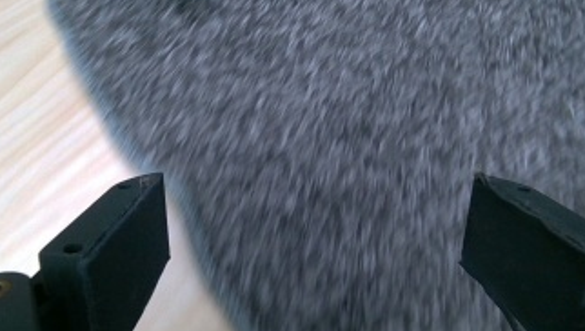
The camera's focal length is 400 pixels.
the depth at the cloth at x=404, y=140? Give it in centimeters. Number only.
15.3
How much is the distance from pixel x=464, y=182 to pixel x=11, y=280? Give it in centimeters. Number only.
13.7
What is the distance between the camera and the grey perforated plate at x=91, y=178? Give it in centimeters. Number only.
Not found.
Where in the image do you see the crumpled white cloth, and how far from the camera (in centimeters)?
No crumpled white cloth in view.
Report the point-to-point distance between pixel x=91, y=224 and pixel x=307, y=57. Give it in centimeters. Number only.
12.3
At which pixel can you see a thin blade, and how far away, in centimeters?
No thin blade in view.
